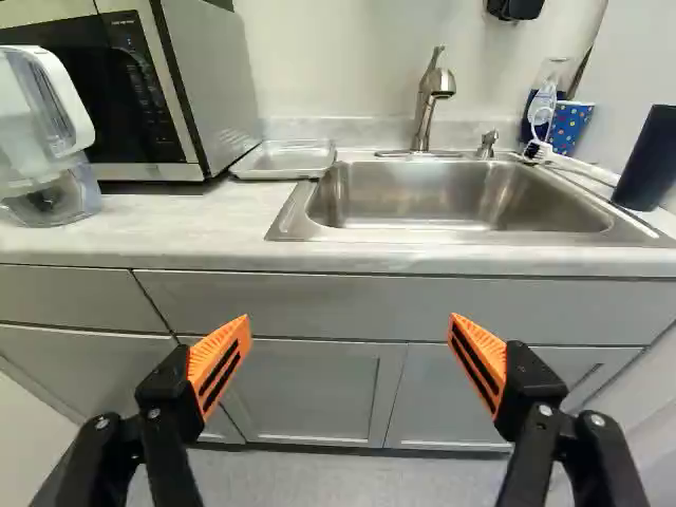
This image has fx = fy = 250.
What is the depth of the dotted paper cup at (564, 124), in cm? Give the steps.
Physical size: about 7.5 cm
Edges: (553, 122), (583, 130)
Size in pixels = sqrt((583 - 553)^2 + (130 - 122)^2) = 31 px
Distance from the camera = focal length * physical size / size in pixels = 250 * 7.5 / 31 = 60.5 cm
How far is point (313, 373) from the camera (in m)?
0.52
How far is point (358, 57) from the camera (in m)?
0.70
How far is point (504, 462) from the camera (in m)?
0.81
